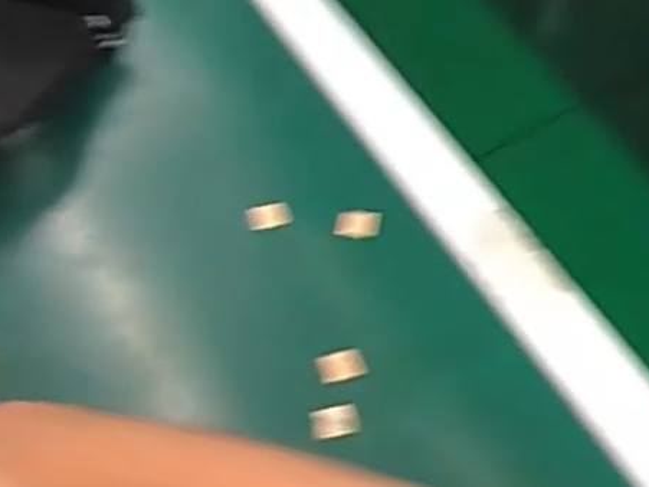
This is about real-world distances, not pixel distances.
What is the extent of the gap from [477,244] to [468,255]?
10 millimetres

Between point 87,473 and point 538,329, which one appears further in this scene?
point 538,329

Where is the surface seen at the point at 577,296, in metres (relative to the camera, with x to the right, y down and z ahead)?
(0.148, 0.031, 0.529)

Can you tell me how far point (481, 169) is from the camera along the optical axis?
1.880 feet

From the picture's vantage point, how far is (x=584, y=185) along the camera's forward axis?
576 millimetres

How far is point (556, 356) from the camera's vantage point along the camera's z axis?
0.504 metres

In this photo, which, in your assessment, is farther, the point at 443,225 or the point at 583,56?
the point at 583,56

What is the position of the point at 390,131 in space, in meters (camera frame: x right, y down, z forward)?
(0.042, -0.071, 0.570)

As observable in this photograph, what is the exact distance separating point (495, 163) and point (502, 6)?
2.158 feet

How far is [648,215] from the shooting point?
57.1 cm

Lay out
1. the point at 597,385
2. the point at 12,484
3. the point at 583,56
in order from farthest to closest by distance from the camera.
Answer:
the point at 583,56 → the point at 597,385 → the point at 12,484

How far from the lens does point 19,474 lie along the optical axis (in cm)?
35.1

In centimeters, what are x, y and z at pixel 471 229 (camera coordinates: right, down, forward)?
(8.9, -0.8, 54.3)

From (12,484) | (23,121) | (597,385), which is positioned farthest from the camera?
(23,121)

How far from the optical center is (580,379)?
497 mm

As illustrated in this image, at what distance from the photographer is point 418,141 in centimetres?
57.1

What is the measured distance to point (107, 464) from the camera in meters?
0.352

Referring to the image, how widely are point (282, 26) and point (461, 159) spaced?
0.151 m

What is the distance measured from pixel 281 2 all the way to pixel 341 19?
1.70 inches

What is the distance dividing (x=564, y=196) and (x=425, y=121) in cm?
10.0

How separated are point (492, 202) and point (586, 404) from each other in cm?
13.6

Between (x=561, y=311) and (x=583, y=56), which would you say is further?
(x=583, y=56)

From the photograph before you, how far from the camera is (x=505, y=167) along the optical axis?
57.7cm
